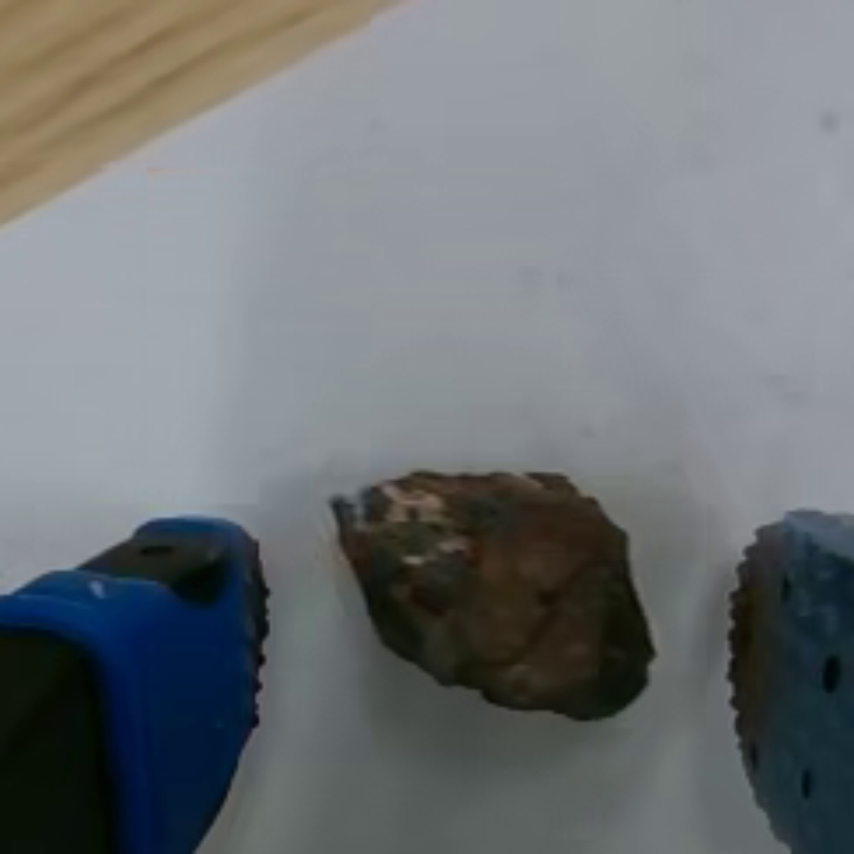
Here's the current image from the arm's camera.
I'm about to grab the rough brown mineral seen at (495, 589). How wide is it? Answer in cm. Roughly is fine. 2 cm
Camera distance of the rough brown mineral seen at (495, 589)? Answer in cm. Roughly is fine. 10 cm
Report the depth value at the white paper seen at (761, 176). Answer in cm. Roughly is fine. 11 cm
